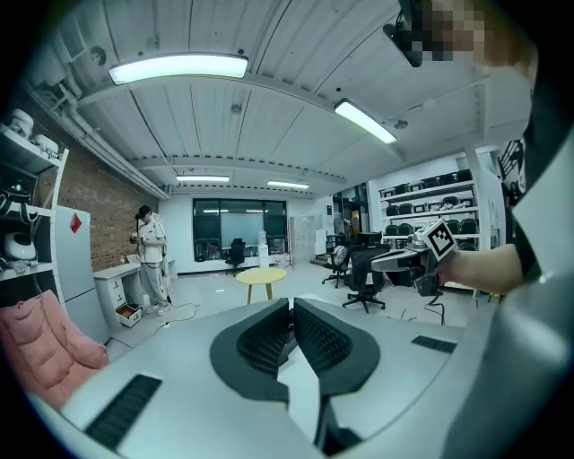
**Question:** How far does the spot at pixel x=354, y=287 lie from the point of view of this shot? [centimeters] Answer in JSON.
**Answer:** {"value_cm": 170.4}

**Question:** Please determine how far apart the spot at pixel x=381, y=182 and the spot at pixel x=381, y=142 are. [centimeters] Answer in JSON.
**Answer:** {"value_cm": 477.9}

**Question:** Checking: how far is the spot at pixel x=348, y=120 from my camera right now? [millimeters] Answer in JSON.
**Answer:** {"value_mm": 1504}

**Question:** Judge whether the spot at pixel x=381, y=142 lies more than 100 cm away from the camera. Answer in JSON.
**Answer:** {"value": true}

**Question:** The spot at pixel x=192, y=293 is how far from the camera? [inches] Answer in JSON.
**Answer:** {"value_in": 98.0}

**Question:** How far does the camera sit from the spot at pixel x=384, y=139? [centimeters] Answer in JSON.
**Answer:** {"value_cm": 163.2}

